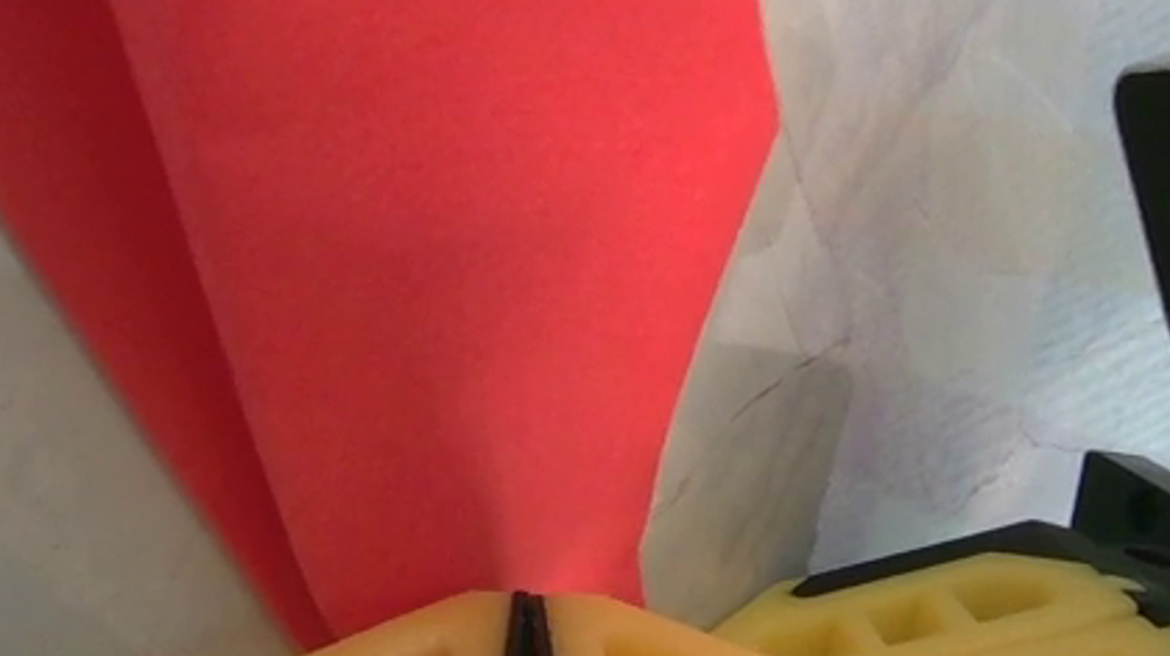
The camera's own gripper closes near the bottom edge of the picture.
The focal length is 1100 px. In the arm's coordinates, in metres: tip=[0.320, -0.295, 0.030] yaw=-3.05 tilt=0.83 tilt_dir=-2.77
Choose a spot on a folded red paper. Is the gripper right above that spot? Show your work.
Folded red paper: at (397, 62)
Where the gripper would land: (456, 605)
Error right in the picture ~ -0.004 m
Error up in the picture ~ 0.050 m
Picture right, in the arm's axes = (cos(yaw), sin(yaw)) = (cos(-3.05), sin(-3.05)) = (-0.996, -0.091)
Picture up, in the arm's axes = (-sin(yaw), cos(yaw)) = (0.091, -0.996)
Move = error right * picture right + error up * picture up = -0.004 * (-0.996, -0.091) + 0.050 * (0.091, -0.996) = (0.009, -0.049) m
Target = tip + move = (0.320, -0.295) + (0.009, -0.049) = (0.329, -0.344) m
Distance to move = sqrt(0.009**2 + (-0.049)**2) = 0.050 m
Lined up (within 0.02 m)? 0.050 >= 0.02, so no
